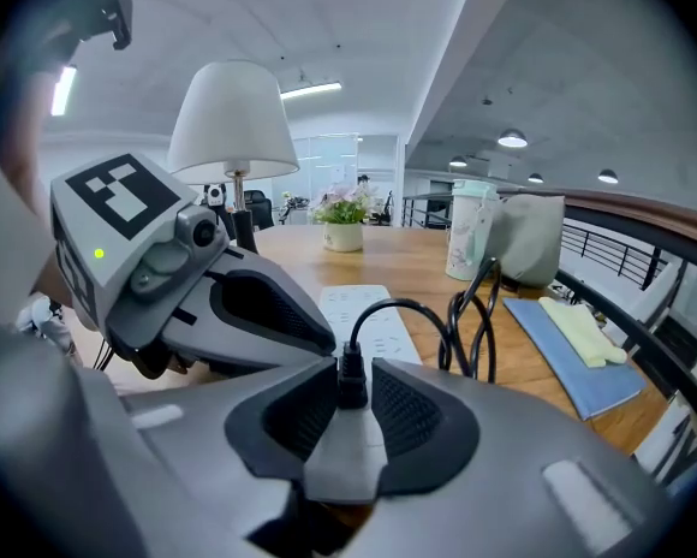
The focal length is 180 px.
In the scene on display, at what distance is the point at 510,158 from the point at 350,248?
22.369 feet

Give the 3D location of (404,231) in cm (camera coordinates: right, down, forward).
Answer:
(25.3, -21.4, 78.2)

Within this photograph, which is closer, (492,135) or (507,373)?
(507,373)

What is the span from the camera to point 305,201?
3122 mm

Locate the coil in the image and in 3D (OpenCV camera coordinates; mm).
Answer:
[466, 316], at (164, 55, 224)

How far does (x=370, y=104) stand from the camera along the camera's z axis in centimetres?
281.0

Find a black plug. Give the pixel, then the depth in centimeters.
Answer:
(351, 386), 10.6 centimeters

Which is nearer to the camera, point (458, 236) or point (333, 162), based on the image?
point (458, 236)

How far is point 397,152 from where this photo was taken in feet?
10.840

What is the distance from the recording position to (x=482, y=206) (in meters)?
0.249

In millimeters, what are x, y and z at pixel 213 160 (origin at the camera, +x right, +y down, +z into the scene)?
(-149, -126, 149)

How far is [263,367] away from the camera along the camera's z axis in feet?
0.291

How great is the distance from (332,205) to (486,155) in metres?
6.446

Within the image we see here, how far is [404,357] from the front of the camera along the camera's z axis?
142 millimetres

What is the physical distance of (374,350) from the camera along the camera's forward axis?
144 millimetres

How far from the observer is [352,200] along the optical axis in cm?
42.4

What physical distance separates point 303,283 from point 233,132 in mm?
252

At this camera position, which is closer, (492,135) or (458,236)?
(458,236)

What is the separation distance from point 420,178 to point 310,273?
5.904m
